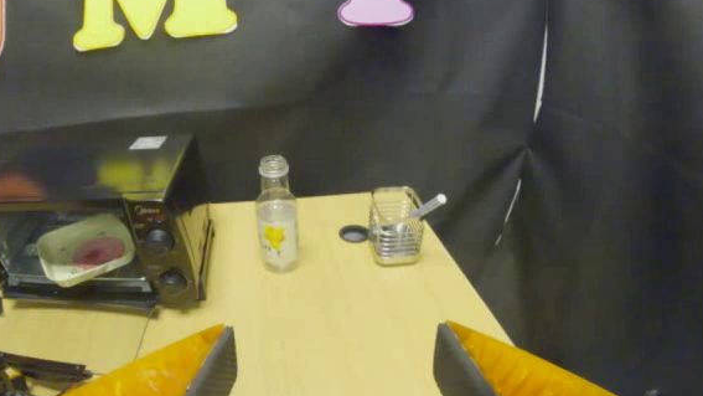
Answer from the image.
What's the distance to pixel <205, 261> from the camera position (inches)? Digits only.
20.7
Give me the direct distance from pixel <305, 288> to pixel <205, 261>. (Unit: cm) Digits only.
14.9
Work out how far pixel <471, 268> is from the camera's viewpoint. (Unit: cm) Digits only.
112.5
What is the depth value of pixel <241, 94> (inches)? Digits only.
29.6
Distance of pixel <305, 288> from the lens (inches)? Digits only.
21.3
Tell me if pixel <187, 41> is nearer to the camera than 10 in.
No.
